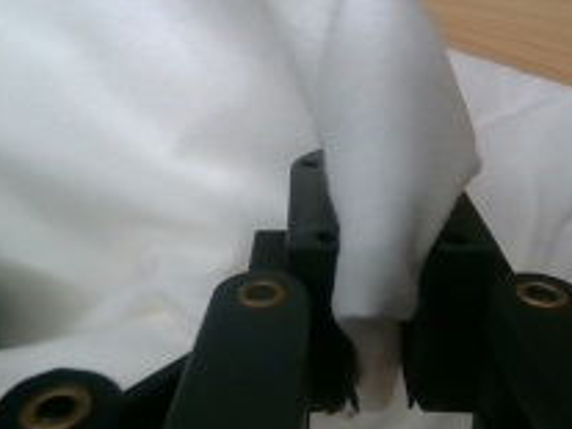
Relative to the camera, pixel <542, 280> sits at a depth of 75 mm.
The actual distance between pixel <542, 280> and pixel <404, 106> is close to 29 mm.
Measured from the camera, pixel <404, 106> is 83 mm away.
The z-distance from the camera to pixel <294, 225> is 85 mm.
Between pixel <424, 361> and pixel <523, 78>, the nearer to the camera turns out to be pixel <424, 361>.
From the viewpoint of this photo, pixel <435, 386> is 81 mm away.
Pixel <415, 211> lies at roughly 80 mm from the camera.
